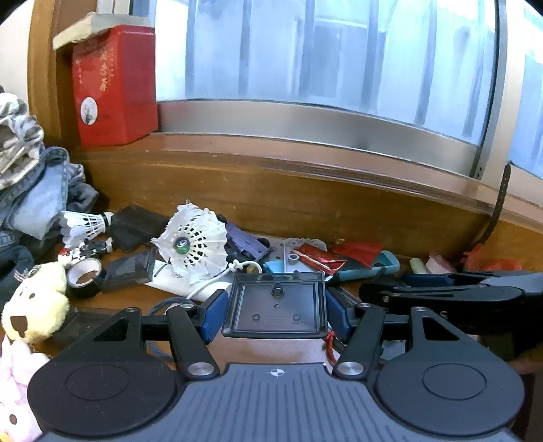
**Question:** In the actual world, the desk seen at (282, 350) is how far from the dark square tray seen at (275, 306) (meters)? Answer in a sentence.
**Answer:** The desk seen at (282, 350) and the dark square tray seen at (275, 306) are 0.08 metres apart.

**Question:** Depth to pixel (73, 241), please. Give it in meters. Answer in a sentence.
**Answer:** Pixel (73, 241) has a depth from the camera of 0.23 metres.

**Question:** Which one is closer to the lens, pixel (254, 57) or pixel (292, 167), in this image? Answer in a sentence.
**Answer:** Comparing how far pixel (254, 57) and pixel (292, 167) are from the camera, the nearer is pixel (292, 167).

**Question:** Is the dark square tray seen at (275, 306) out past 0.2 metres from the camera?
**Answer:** No

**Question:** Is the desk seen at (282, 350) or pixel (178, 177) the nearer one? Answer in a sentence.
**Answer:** Of the desk seen at (282, 350) and pixel (178, 177), the camera is closer to the desk seen at (282, 350).

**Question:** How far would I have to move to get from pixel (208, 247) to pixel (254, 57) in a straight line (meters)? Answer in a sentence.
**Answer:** The distance from pixel (208, 247) to pixel (254, 57) is 0.39 metres.

